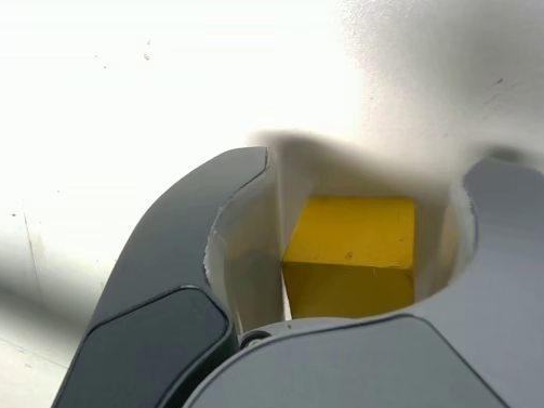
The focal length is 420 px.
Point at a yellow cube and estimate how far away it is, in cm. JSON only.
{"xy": [347, 265], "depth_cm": 12.7}
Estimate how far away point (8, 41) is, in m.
0.172
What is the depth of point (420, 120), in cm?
13.9
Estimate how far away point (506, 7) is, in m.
0.116
